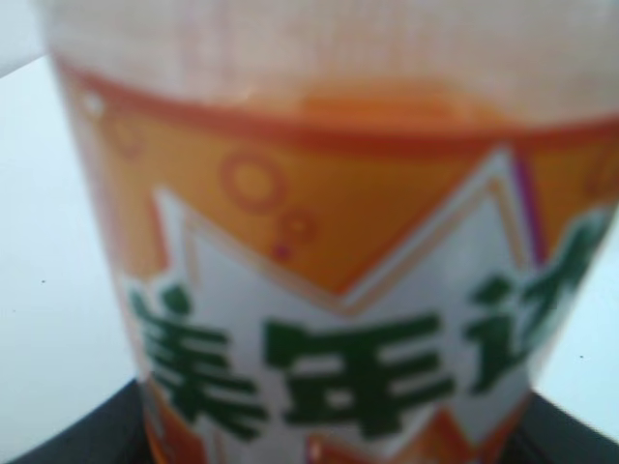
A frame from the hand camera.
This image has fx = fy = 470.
Can you tell if the spot at 116,360 is closer to the camera than the spot at 10,225?
yes
Report the point-to-point distance between the spot at 97,299 and the spot at 50,384.
4.1 cm
Checking: how far is the spot at 31,366 from my camera right now?
19.1 cm
How much is the distance from the spot at 98,320 to the spot at 10,225?
10.6 cm
Quick one: depth of the spot at 21,269?
23.8 cm
How far does the camera sit from the spot at 98,320?
20.5 cm
How far apart, point to point, are the spot at 31,366 and the spot at 116,360?
3.4 cm
